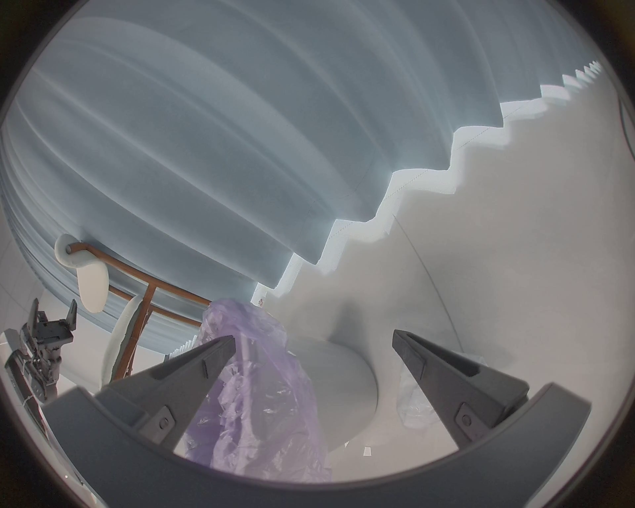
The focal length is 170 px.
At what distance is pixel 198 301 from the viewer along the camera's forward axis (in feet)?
1.76

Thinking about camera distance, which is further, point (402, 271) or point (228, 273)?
point (228, 273)

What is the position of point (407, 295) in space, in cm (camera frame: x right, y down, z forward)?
(15.3, 7.0, 26.6)

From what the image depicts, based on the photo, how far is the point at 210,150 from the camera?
0.27 m

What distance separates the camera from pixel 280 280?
1.820ft

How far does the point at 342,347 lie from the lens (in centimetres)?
29.8

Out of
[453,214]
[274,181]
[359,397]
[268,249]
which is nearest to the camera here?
[359,397]

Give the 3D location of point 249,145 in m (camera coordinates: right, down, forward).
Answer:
(-0.137, -0.220, 0.299)

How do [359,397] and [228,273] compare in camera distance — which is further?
[228,273]

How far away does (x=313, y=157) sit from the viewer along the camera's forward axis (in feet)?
0.87

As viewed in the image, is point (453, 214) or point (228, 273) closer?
point (453, 214)

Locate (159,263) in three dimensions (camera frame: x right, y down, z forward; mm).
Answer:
(-507, 30, 429)

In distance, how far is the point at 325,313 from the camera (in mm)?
384

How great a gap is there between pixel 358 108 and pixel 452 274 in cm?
33.8

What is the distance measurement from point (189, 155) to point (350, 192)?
315 mm

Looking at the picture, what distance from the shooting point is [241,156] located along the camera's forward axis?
300mm

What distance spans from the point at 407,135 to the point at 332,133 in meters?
0.15

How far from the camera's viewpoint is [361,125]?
28.4 cm

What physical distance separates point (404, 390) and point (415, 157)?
41.2 cm

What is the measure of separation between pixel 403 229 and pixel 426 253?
77 millimetres

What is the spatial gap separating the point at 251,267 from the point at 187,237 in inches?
7.81

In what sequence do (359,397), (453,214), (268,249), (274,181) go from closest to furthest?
(359,397) < (453,214) < (274,181) < (268,249)

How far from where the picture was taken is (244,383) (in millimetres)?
95
